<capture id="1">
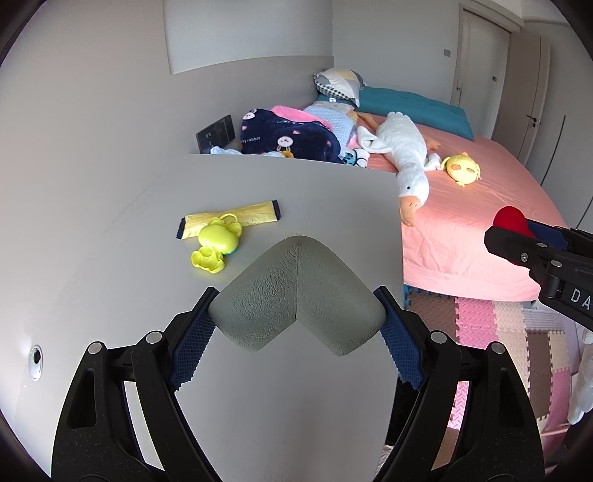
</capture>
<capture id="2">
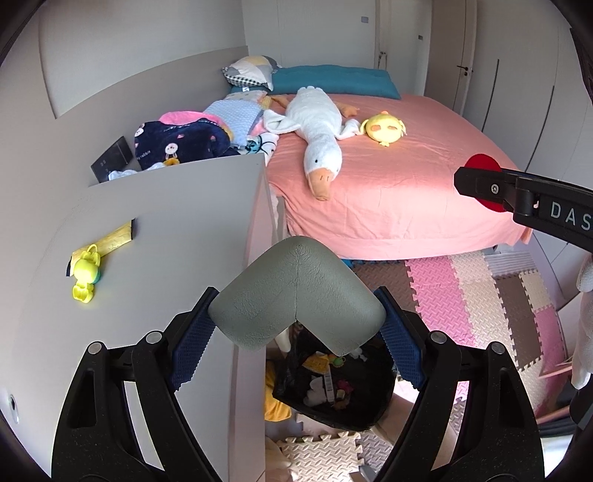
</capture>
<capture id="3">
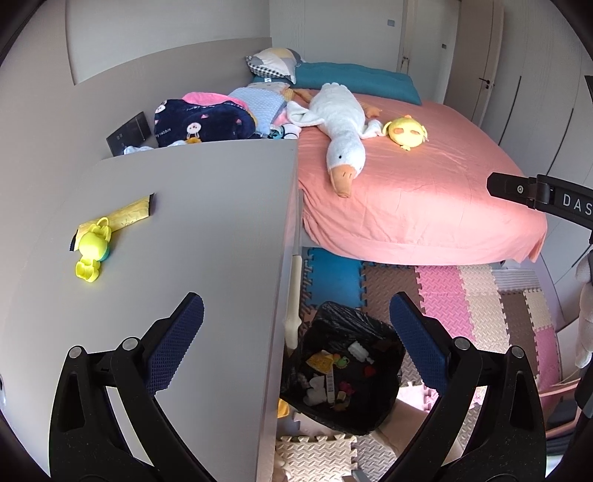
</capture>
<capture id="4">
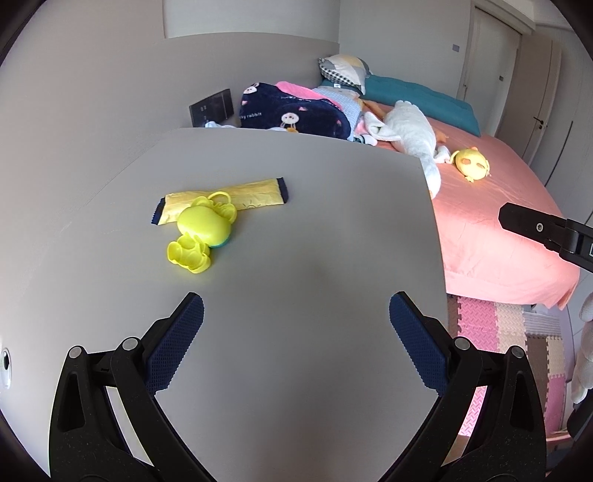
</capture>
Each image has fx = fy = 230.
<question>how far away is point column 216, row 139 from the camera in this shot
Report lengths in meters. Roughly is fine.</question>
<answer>0.36</answer>
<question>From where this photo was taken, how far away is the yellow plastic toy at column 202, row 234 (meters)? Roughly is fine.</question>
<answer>0.18</answer>
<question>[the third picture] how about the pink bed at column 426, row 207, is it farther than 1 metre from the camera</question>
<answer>no</answer>
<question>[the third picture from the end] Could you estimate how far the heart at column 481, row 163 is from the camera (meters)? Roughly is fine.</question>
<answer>0.11</answer>
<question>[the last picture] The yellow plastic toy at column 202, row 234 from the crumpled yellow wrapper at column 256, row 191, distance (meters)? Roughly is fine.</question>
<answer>0.08</answer>
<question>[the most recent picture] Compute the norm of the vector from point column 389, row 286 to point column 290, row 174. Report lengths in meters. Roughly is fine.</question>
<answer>0.18</answer>
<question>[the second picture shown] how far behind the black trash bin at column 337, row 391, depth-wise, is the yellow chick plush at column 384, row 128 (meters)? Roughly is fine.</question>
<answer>0.25</answer>
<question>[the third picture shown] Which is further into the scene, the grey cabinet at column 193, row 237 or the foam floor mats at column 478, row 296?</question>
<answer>foam floor mats</answer>
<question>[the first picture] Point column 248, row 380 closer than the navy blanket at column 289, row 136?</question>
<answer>yes</answer>
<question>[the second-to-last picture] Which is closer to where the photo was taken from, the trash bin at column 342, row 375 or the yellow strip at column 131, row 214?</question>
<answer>yellow strip</answer>
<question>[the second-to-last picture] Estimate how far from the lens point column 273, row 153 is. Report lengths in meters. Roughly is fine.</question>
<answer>0.33</answer>
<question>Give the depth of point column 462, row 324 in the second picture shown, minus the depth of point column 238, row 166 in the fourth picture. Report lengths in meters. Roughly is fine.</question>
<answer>0.52</answer>
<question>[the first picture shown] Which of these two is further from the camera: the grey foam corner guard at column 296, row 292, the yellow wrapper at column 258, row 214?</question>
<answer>yellow wrapper</answer>
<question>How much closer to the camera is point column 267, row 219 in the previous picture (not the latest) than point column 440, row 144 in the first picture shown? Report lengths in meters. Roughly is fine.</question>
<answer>0.99</answer>
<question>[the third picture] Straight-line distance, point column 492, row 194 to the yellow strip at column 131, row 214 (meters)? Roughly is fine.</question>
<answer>0.38</answer>
